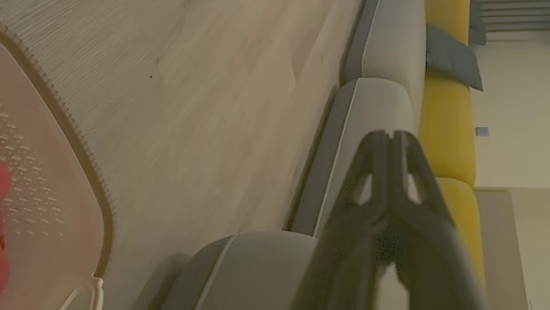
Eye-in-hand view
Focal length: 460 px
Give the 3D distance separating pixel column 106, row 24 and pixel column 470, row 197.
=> Roughly 1.9 m.
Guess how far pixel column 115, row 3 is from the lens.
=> Roughly 0.8 m.
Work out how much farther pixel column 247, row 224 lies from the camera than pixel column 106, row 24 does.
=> 0.5 m behind.
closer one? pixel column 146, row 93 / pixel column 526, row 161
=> Pixel column 146, row 93 is nearer the lens.
